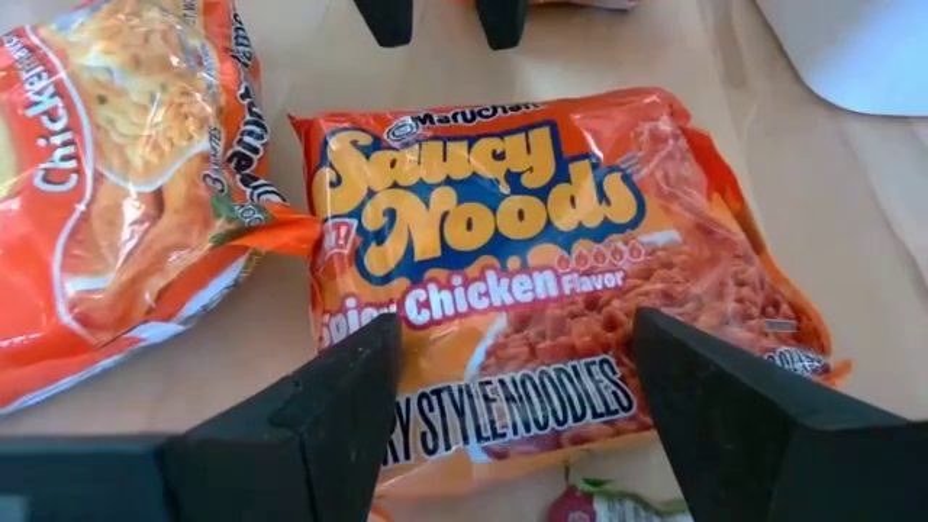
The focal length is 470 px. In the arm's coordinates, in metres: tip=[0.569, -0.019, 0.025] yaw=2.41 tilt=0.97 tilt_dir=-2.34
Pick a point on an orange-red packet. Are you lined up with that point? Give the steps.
Orange-red packet: at (527, 218)
Spot straight below the gripper: (507, 340)
Error right in the picture ≈ 0.005 m
Error up in the picture ≈ 0.032 m
Picture right, in the arm's axes = (cos(yaw), sin(yaw)) = (cos(2.41), sin(2.41)) = (-0.744, 0.668)
Picture up, in the arm's axes = (-sin(yaw), cos(yaw)) = (-0.668, -0.744)
Move = error right × picture right + error up × picture up = 0.005 × (-0.744, 0.668) + 0.032 × (-0.668, -0.744) = (-0.025, -0.020) m
Target = tip + move = (0.569, -0.019) + (-0.025, -0.020) = (0.544, -0.039) m
Distance to move = √((-0.025)² + (-0.020)²) = 0.032 m
Lined up (within 0.02 m)? 0.032 ≥ 0.02, so no
